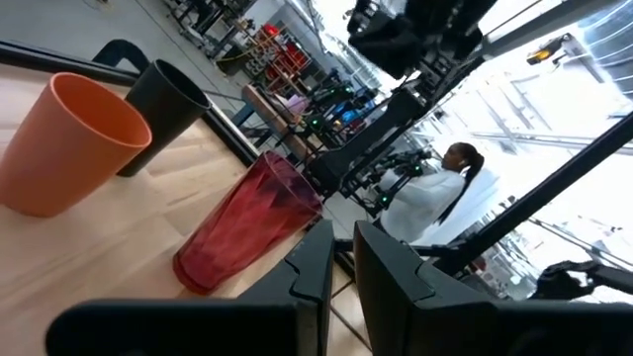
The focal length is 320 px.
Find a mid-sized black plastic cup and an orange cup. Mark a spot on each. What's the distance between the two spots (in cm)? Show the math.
Mid-sized black plastic cup: pixel (165, 97), depth ~ 33.7 cm
Orange cup: pixel (82, 134), depth ~ 21.9 cm
Difference across the image ~ 5.7 cm
Depth difference = 33.7 - 21.9 = 11.8 cm
Total distance = sqrt(difference across the image**2 + depth difference**2) = sqrt(5.7**2 + 11.8**2) = 13.1 cm
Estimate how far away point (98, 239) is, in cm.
28.9
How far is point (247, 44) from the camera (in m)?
4.818
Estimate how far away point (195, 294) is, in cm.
34.0
